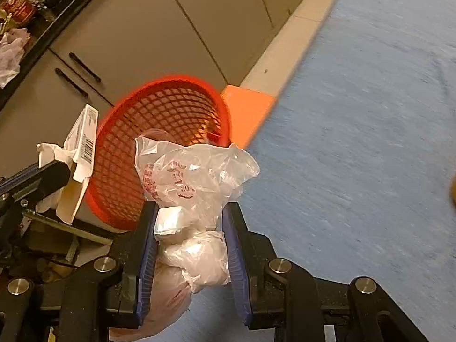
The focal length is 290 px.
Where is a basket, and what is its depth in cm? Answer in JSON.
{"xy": [184, 110], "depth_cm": 41.8}
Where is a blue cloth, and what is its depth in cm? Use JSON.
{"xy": [428, 55], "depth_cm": 22.2}
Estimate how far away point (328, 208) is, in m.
0.213
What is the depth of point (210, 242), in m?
0.108
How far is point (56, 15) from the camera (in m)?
0.638
